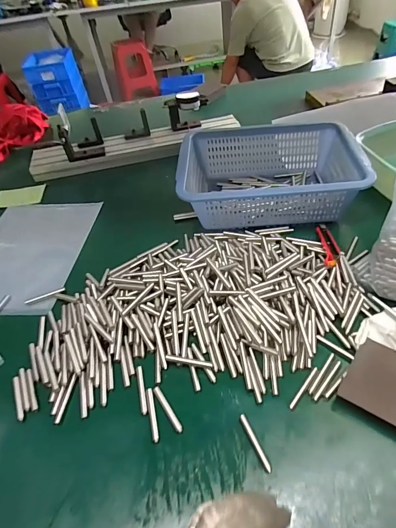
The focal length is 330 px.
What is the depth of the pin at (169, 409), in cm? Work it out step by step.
Edges: (154, 387), (181, 432)
True size ≈ 5.8 cm
Size in pixels = √((181 − 154)² + (432 − 387)²) = 52 px
Depth = focal length × true size / size in pixels = 330 × 5.8 / 52 = 36.8 cm
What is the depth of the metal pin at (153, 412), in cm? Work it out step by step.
Edges: (148, 388), (156, 443)
True size ≈ 6.0 cm
Size in pixels = √((156 − 148)² + (443 − 388)²) = 56 px
Depth = focal length × true size / size in pixels = 330 × 6.0 / 56 = 35.4 cm
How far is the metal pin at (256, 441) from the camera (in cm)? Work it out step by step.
Edges: (240, 414), (270, 473)
True size ≈ 6.7 cm
Size in pixels = √((270 − 240)² + (473 − 414)²) = 66 px
Depth = focal length × true size / size in pixels = 330 × 6.7 / 66 = 33.5 cm
